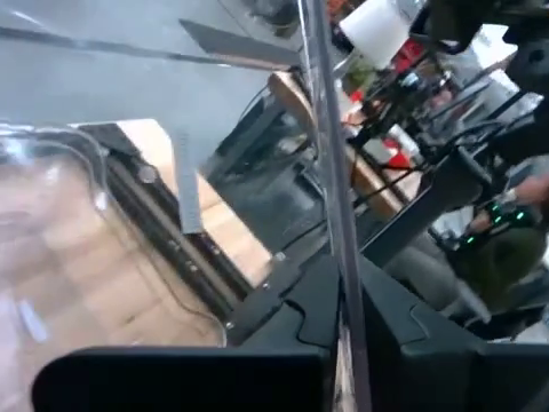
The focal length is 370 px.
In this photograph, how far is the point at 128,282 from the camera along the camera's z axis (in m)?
0.441

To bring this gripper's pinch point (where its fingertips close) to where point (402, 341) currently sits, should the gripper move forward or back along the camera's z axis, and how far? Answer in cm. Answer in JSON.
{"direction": "back", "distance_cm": 5.0}

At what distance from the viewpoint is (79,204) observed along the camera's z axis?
0.469 metres

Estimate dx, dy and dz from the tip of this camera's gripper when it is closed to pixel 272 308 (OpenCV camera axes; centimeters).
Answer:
(-2.2, 12.0, 40.1)

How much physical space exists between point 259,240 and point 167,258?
7.14 inches

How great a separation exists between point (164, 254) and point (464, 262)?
51.79 inches

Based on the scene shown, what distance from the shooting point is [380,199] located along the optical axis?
1.253 m

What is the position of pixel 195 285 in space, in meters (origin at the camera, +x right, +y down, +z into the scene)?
(-0.102, 0.103, 0.493)

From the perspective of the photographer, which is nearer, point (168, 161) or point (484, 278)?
point (168, 161)

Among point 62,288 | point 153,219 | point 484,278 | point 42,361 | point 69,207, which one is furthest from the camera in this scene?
point 484,278

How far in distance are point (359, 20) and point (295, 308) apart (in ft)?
5.016

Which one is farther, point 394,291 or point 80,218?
point 80,218

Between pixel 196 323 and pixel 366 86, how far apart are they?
1.507 meters

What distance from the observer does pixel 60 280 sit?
1.293ft

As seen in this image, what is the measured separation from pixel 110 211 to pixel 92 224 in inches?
1.34

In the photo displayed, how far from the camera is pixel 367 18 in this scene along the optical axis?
1.365 meters

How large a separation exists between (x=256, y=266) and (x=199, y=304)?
0.425 ft

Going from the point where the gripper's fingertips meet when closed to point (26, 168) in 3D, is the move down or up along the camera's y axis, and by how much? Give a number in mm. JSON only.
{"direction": "up", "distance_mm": 63}

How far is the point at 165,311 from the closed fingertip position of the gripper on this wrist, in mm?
382

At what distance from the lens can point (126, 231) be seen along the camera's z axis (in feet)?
1.590

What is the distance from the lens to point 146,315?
429 mm

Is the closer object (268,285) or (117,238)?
(117,238)

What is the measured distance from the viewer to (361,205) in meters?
1.274

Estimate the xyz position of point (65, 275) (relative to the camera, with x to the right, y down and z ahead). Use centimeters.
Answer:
(-21.4, 7.2, 40.2)

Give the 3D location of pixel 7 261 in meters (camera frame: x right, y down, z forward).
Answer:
(-0.253, 0.053, 0.376)

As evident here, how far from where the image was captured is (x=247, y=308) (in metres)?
0.497

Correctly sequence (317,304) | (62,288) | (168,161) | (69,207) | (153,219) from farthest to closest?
(168,161) → (153,219) → (69,207) → (62,288) → (317,304)
